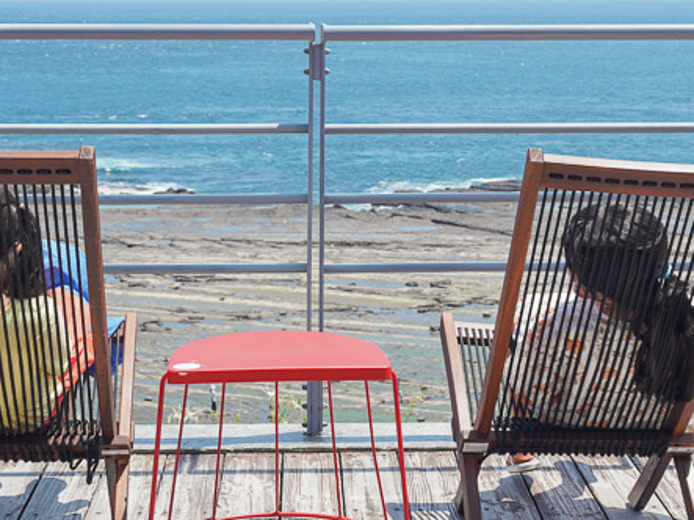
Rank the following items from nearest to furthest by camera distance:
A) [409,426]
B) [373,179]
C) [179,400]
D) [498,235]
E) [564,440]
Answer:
[564,440] → [409,426] → [179,400] → [498,235] → [373,179]

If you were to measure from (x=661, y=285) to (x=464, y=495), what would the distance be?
0.68 metres

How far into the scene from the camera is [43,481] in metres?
3.09

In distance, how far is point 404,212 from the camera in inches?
695

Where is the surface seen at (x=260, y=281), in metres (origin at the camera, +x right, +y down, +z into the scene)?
(-1.02, 0.25, 12.88)

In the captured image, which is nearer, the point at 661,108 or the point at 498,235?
the point at 498,235

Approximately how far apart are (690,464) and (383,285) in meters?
8.91

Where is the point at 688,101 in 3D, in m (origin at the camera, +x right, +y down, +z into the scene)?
(12.00, -5.64, 38.99)

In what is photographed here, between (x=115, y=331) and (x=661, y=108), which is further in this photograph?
(x=661, y=108)

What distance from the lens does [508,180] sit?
2206cm

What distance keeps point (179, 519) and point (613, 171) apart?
4.83 feet

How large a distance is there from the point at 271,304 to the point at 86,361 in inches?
350

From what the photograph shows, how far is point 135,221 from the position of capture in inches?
617

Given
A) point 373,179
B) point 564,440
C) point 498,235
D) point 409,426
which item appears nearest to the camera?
point 564,440

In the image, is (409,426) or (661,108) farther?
(661,108)

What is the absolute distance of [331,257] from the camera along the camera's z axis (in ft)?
46.2

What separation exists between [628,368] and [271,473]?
1176mm

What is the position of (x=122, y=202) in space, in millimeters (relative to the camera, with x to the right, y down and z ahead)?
(-656, -167, 3146)

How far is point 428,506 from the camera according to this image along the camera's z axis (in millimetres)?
2979

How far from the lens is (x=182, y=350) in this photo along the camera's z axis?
270cm

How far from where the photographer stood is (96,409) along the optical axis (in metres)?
2.43

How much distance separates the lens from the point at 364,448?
333cm

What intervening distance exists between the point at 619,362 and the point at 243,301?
353 inches
